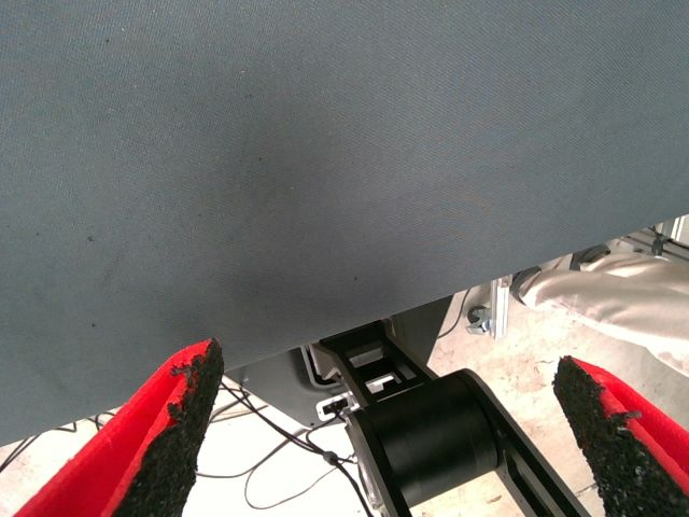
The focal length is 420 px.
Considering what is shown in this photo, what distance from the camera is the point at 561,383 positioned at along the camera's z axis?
9.5 centimetres

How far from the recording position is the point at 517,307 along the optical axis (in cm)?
151.4

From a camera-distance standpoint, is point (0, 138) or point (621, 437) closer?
point (621, 437)

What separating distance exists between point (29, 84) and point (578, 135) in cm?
22.8

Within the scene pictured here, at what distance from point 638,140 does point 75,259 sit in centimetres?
27.1

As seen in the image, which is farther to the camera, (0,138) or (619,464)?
(0,138)

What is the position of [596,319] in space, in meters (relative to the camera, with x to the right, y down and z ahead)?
(0.732, 0.169, 1.239)

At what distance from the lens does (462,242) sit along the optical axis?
0.210 metres

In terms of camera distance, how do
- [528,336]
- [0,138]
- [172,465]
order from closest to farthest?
[172,465], [0,138], [528,336]

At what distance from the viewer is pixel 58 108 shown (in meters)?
0.136

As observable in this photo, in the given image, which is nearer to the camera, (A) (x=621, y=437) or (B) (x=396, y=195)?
(A) (x=621, y=437)

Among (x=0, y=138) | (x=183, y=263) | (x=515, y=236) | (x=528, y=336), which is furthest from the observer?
(x=528, y=336)

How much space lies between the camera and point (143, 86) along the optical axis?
0.141 metres

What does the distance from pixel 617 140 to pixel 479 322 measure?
1.265m

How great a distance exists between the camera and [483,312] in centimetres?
140.7

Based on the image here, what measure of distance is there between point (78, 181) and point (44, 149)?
0.54 inches

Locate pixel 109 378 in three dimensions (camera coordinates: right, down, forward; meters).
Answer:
(-0.104, 0.050, 0.179)

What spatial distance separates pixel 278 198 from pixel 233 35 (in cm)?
6.1

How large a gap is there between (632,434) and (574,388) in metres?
0.019

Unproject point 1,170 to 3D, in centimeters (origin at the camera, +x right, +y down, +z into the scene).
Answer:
(-11.7, -3.1, 13.9)

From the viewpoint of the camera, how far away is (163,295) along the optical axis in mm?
172

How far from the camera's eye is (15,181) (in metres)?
0.141

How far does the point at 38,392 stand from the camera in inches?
6.74
